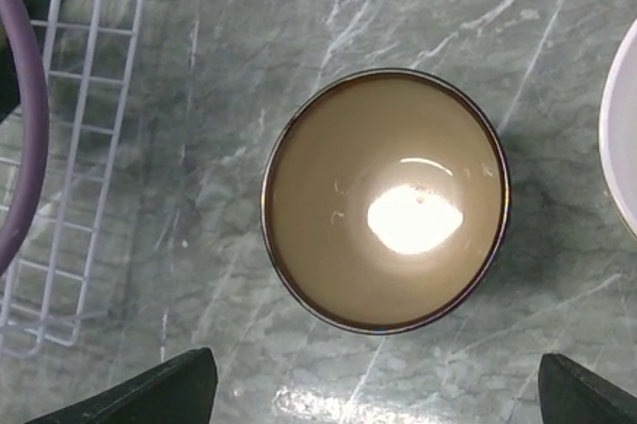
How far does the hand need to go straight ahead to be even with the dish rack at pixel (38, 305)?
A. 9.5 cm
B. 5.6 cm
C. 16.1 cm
C. 16.1 cm
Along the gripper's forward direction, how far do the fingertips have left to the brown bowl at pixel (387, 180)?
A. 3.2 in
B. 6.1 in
B. 6.1 in
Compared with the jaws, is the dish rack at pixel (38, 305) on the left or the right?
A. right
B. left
B. left
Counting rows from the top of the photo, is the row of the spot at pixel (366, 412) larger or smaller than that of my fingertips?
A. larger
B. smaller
A. larger
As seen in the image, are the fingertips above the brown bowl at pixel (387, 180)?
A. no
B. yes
A. no
